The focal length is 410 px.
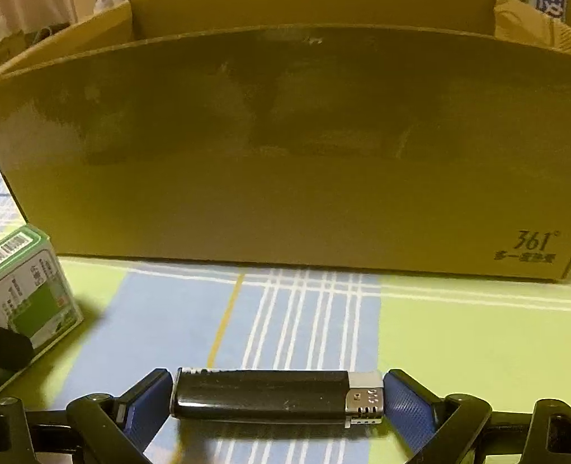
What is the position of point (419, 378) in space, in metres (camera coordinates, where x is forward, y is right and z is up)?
(0.169, 0.059, -0.063)

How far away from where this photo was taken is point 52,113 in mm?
179

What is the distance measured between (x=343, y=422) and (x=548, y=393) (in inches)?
4.12

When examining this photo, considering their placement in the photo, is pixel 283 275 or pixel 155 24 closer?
pixel 283 275

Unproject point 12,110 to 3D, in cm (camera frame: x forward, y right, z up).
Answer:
(18.0, -14.2, 6.8)

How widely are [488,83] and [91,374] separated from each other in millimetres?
217

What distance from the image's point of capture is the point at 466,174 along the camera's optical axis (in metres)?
0.172

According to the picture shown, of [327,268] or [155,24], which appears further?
[155,24]

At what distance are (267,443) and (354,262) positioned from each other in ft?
0.343

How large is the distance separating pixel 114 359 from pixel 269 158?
0.121m

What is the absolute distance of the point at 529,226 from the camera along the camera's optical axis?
183 millimetres

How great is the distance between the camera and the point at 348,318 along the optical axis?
0.199 meters

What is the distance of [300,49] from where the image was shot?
0.147m

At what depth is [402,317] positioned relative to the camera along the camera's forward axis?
19.7cm

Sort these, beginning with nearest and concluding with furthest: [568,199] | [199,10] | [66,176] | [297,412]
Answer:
[297,412]
[568,199]
[66,176]
[199,10]

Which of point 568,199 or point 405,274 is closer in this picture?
point 568,199

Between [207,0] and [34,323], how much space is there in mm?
295

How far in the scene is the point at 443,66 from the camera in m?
0.142

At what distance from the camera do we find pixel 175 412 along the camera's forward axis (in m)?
0.127

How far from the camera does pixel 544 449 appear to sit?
59mm

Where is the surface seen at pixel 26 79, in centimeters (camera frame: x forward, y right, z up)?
(16.7, -12.5, 7.8)

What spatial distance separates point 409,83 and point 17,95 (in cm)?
18.4

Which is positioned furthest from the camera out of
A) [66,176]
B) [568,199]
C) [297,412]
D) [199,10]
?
[199,10]
